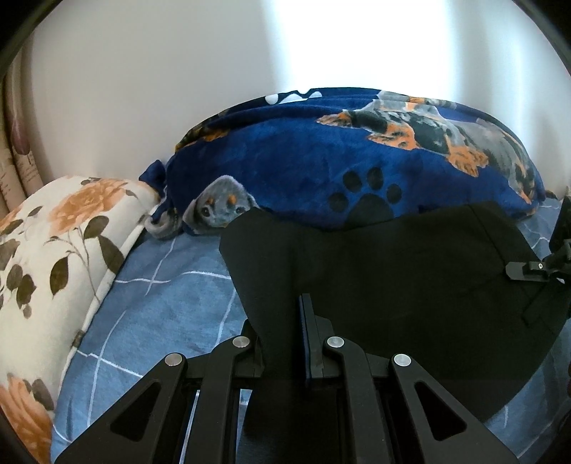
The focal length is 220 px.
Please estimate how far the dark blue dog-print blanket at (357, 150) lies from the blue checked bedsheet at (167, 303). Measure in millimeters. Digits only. 260
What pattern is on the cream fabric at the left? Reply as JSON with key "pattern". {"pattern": "orange flowers and dark leaves"}
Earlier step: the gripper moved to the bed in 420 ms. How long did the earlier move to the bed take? 420 ms
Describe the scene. A black piece of fabric is held up over a bed with a blue sheet marked by pale lines. Behind it is a folded dark blue blanket with a paw print, and a cream floral fabric lies at the left. A pale wall is in the background.
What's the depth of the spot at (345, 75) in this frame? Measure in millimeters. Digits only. 287
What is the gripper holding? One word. Fabric
